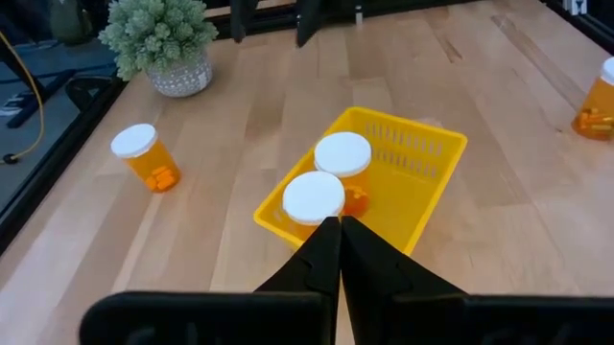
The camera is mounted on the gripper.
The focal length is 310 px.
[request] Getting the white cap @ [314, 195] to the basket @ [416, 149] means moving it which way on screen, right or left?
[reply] right
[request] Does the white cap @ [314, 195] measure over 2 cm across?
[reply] Yes.
